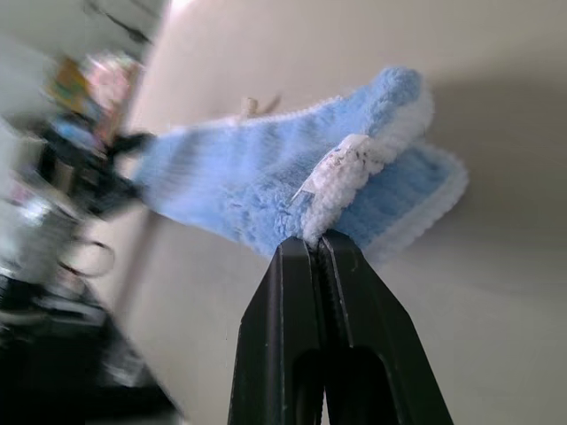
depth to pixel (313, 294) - 6.7 centimetres
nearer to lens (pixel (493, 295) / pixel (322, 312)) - pixel (322, 312)
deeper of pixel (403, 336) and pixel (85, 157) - pixel (85, 157)
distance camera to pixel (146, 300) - 36.2 centimetres
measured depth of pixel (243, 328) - 6.5 centimetres
